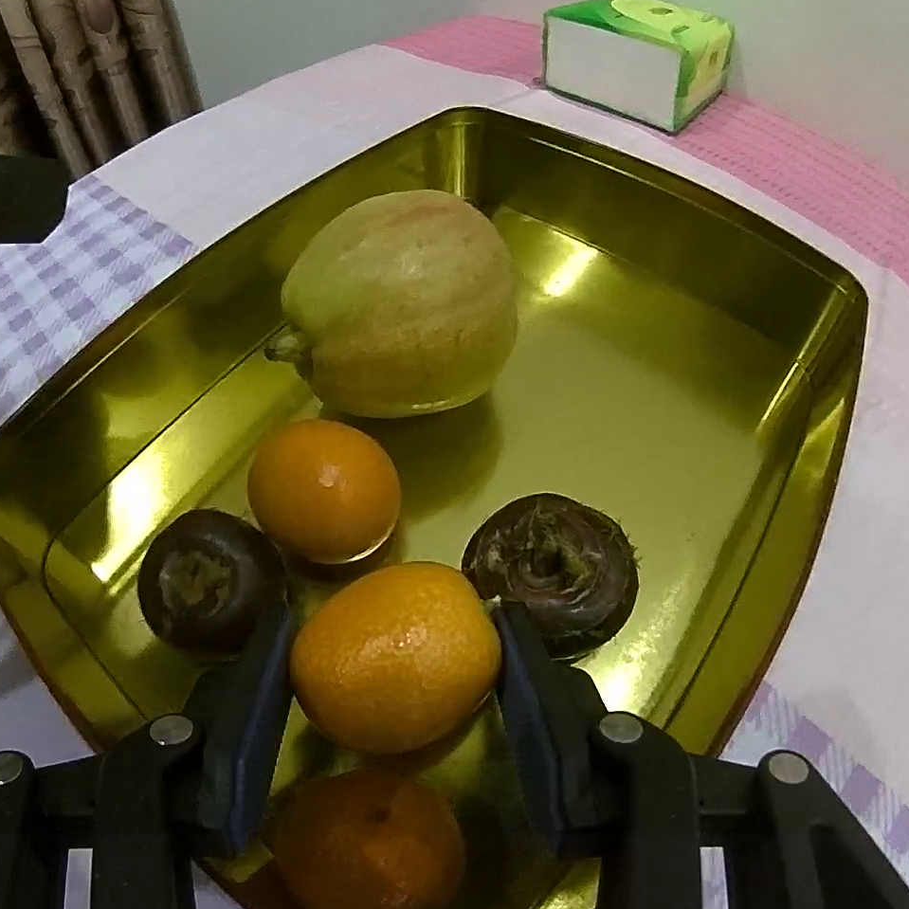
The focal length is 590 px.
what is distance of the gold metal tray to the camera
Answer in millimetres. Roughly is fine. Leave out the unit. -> 179
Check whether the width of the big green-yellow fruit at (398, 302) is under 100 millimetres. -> yes
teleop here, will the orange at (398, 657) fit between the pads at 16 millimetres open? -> no
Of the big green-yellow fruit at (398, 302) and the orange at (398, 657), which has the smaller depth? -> orange
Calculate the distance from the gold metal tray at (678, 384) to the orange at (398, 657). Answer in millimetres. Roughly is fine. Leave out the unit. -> 140
